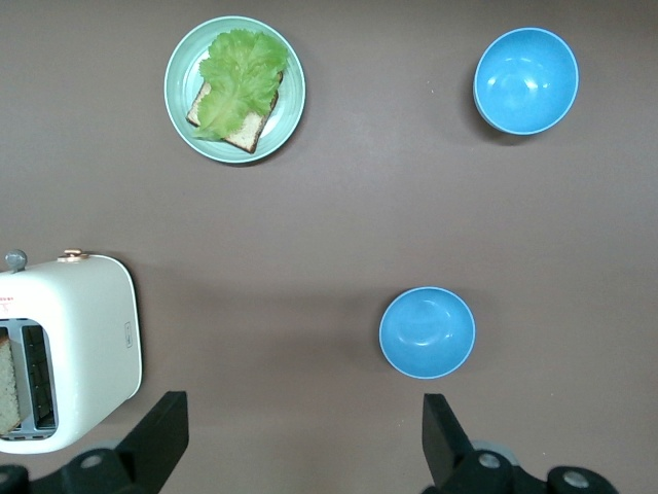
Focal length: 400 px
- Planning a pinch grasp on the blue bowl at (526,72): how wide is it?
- 13.4 cm
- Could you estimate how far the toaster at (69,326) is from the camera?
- 46.8 cm
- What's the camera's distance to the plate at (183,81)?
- 57.6 cm
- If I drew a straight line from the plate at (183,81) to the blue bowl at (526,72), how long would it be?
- 49.2 cm
